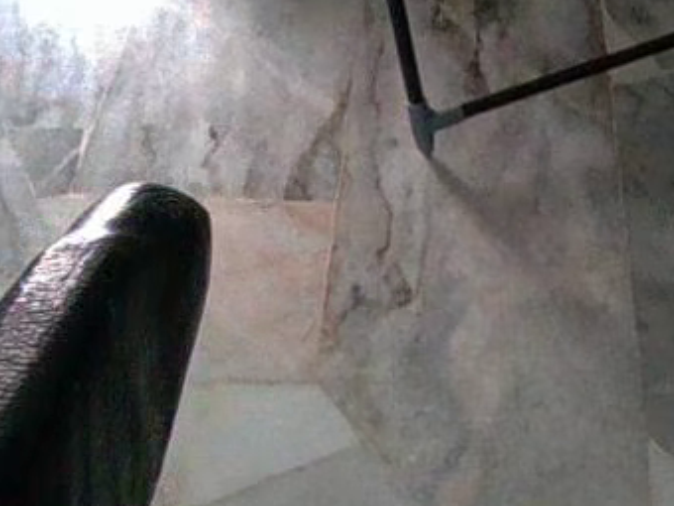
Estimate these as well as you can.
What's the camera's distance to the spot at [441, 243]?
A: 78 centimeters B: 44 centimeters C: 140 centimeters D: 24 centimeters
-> A
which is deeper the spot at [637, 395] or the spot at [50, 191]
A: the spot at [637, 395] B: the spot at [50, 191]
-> B
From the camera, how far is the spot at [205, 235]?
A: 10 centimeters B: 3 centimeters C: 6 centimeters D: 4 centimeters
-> A
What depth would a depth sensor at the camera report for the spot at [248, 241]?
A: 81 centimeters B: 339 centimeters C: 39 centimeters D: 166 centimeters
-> A
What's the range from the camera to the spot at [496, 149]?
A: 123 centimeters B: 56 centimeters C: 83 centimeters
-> C
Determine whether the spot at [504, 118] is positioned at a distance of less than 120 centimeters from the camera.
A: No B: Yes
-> B
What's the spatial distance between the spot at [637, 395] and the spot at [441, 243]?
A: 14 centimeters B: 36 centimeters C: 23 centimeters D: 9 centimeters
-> C
